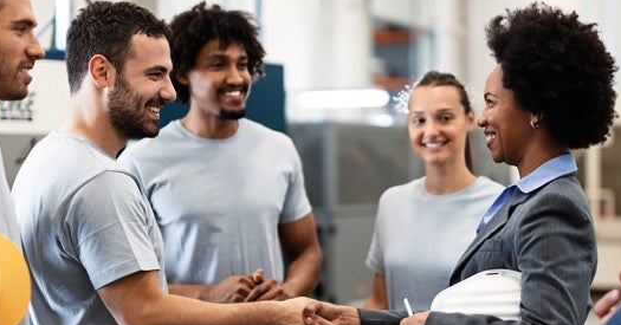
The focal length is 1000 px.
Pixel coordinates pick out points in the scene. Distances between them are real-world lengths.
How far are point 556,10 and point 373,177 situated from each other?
382 cm

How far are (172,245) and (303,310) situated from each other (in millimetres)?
606

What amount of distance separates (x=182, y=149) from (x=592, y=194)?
6835mm

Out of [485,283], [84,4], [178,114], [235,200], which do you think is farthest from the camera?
[84,4]

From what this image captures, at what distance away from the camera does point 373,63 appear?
10970 mm

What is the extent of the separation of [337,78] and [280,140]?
741 cm

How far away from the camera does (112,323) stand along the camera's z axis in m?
2.02

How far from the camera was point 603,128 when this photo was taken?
1835mm

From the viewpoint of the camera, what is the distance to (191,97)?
285 cm

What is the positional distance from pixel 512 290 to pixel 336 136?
3.78m

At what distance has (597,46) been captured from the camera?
1814 mm

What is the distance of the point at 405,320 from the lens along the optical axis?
5.79ft

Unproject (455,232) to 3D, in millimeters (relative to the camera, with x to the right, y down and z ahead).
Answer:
(383, 184, 2624)

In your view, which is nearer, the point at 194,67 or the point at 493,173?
the point at 194,67

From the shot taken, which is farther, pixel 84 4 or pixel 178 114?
pixel 84 4

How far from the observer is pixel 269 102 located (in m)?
3.85

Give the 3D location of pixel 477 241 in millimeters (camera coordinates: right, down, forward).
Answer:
(306, 145, 1823)

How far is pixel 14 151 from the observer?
3230mm

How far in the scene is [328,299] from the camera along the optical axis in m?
5.28

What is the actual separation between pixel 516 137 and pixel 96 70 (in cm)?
91

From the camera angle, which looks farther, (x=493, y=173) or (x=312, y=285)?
(x=493, y=173)

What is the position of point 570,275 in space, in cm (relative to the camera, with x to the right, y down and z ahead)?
(43, 19, 163)

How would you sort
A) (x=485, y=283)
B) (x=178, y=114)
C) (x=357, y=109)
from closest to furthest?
(x=485, y=283), (x=178, y=114), (x=357, y=109)
